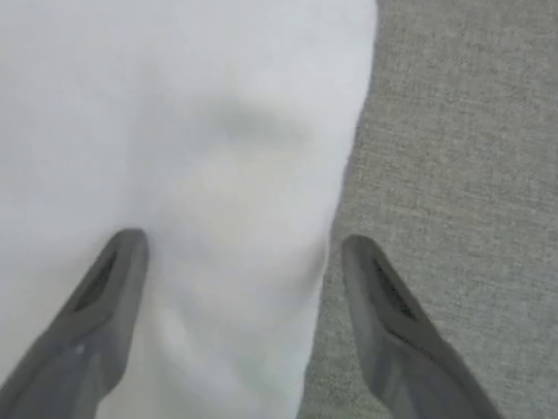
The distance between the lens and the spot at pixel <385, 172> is 128 mm.
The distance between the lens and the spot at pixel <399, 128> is 130 mm.
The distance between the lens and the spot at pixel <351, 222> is 126 mm.
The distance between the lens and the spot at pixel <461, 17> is 135 mm.
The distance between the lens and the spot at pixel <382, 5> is 133 mm.
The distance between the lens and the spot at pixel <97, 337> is 80 mm.
